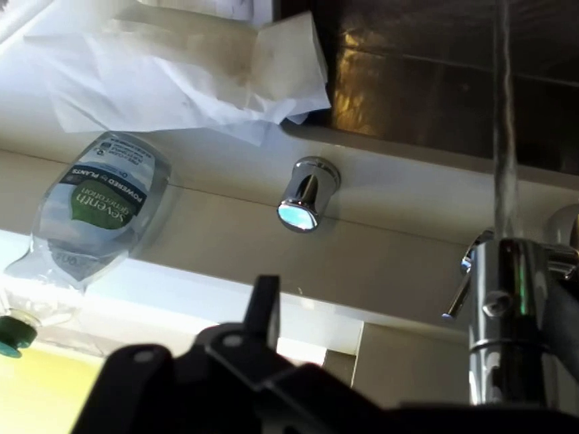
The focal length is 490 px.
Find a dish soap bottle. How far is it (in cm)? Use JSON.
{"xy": [101, 201], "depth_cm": 43.7}
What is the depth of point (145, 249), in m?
0.479
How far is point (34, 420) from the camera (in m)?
1.300
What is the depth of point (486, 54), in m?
0.519
